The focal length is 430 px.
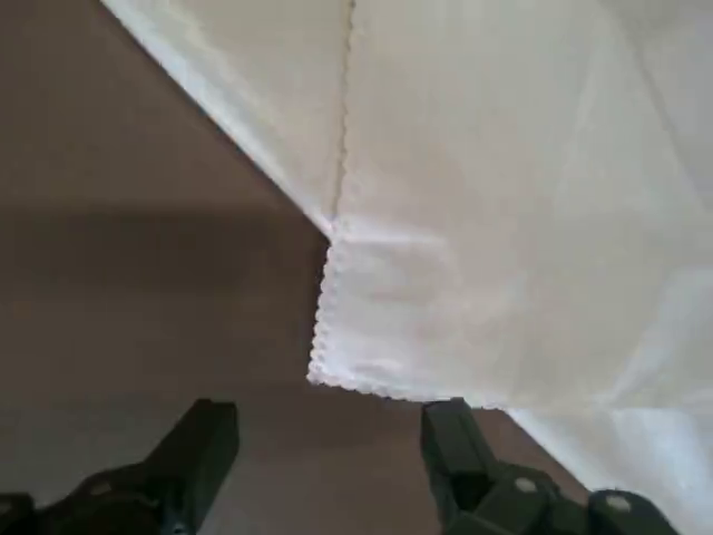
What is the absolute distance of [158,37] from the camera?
0.133 metres

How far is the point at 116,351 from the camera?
157 millimetres

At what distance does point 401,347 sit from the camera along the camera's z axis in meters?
0.190

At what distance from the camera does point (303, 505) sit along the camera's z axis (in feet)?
0.652

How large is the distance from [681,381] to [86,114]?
0.313 meters

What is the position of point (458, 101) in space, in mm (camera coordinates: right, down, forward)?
(38, -66, 167)

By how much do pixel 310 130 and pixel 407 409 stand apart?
0.130 meters

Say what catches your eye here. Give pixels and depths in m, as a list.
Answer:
- cream tablecloth (501, 223): 0.188 m

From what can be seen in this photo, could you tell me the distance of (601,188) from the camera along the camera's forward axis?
0.647 ft

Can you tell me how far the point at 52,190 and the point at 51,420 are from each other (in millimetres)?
84

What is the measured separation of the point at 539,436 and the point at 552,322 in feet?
0.218

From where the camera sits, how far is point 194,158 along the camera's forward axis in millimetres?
147

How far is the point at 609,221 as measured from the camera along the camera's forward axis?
203 mm

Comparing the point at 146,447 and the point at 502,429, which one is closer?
the point at 146,447

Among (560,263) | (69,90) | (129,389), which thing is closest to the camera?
(69,90)

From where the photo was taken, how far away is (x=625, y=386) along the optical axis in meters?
0.236

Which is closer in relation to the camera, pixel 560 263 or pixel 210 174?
pixel 210 174

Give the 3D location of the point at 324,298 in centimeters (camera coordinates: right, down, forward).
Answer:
(-1.4, 1.0, 17.4)
